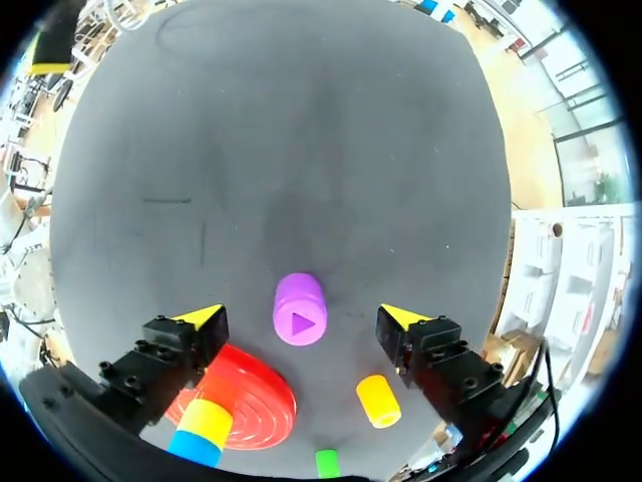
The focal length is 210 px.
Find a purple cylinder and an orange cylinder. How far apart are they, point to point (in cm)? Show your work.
Purple cylinder: pixel (299, 308), depth ≈ 11.2 cm
Orange cylinder: pixel (378, 400), depth ≈ 13.7 cm
Difference in the image plane ≈ 12.5 cm
Depth difference = 13.7 − 11.2 = 2.5 cm
Distance = √(difference in the image plane² + depth difference²) = √(12.5² + 2.5²) = 12.7 cm
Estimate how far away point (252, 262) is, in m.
0.158
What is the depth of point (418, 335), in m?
0.066
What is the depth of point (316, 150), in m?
0.156
